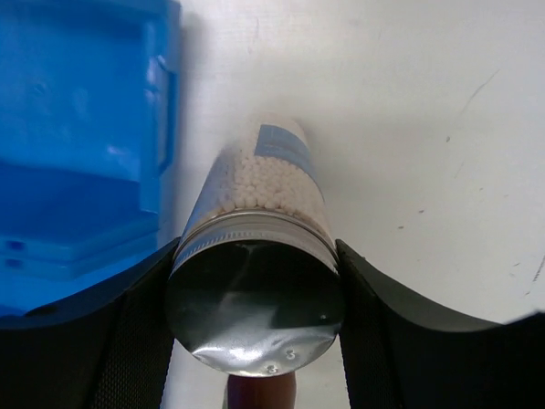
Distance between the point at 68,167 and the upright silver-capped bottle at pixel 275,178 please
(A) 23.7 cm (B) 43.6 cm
(A) 23.7 cm
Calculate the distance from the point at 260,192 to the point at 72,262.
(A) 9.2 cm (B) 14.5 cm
(B) 14.5 cm
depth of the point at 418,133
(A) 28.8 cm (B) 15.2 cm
(A) 28.8 cm
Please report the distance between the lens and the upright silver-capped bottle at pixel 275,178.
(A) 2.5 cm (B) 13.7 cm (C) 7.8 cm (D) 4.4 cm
(B) 13.7 cm
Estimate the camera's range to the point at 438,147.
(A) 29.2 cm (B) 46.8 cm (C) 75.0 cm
(A) 29.2 cm
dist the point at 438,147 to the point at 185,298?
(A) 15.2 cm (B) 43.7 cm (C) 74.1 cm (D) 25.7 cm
(D) 25.7 cm
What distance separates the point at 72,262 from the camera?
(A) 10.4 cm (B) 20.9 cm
(B) 20.9 cm
